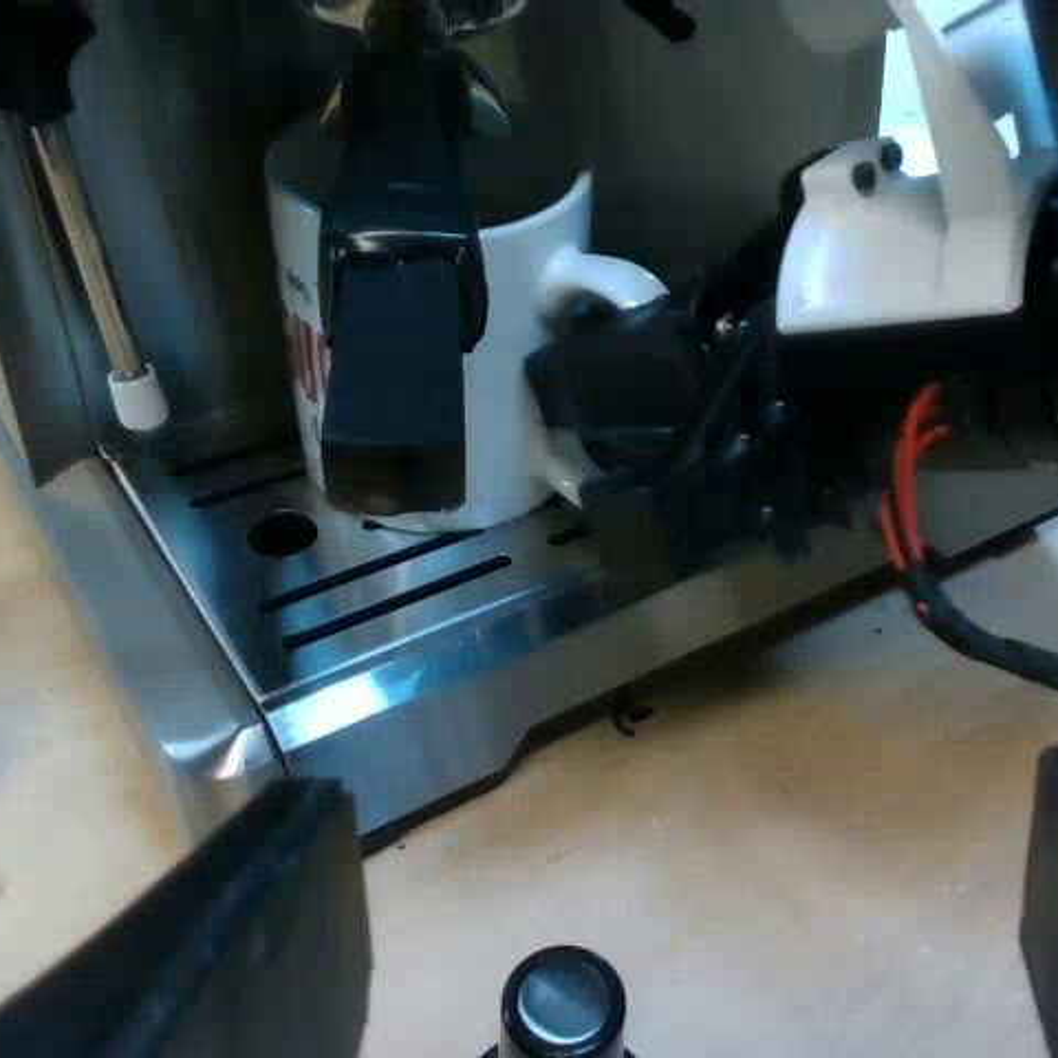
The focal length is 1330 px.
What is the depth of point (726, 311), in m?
0.29
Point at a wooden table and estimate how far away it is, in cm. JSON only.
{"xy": [856, 750], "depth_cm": 40.1}
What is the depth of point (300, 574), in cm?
35.5
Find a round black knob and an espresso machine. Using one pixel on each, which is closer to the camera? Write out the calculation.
Round black knob: at (565, 1003), depth ≈ 26.0 cm
Espresso machine: at (184, 199), depth ≈ 34.3 cm
Depths: 26.0 < 34.3
Closer to the camera: round black knob
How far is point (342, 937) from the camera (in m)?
0.11
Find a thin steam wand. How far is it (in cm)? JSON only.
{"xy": [80, 243], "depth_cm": 32.5}
